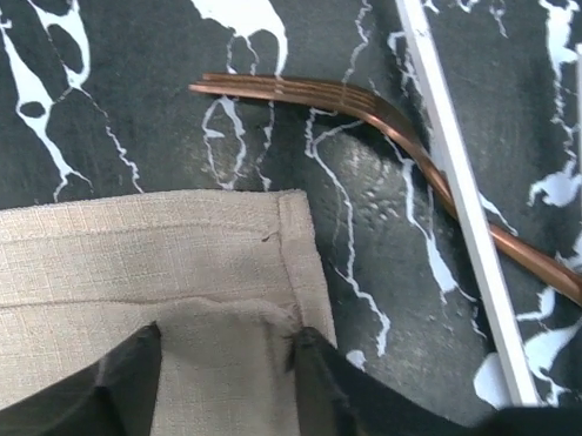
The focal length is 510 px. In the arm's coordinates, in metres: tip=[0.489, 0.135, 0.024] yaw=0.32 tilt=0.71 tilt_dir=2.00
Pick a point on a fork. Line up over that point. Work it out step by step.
Fork: at (328, 95)
Going straight down, the gripper lands at: (226, 334)
Gap right in the picture ~ 0.029 m
Gap up in the picture ~ 0.067 m
Picture right, in the arm's axes = (cos(yaw), sin(yaw)) = (cos(0.32), sin(0.32)) = (0.949, 0.315)
Picture up, in the arm's axes = (-sin(yaw), cos(yaw)) = (-0.315, 0.949)
Move = gap right * picture right + gap up * picture up = 0.029 * (0.949, 0.315) + 0.067 * (-0.315, 0.949) = (0.006, 0.073) m
Target = tip + move = (0.489, 0.135) + (0.006, 0.073) = (0.495, 0.208) m
Length of the move = sqrt(0.006**2 + 0.073**2) = 0.073 m
Already lined up (within 0.02 m)? 0.073 >= 0.02, so no
